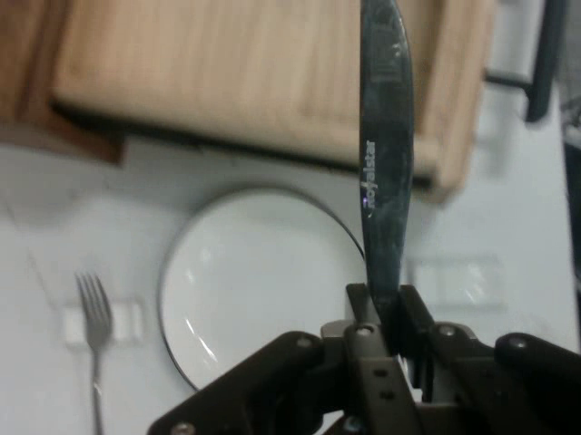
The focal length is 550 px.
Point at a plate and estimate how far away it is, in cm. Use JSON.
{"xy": [264, 282], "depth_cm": 46.5}
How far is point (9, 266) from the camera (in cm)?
50.1
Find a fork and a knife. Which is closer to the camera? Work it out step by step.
Fork: at (93, 336), depth: about 47.8 cm
Knife: at (386, 171), depth: about 16.7 cm
Compare the depths: 16.7 < 47.8
Answer: knife
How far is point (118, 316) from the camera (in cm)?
47.8
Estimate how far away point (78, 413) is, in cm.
47.6
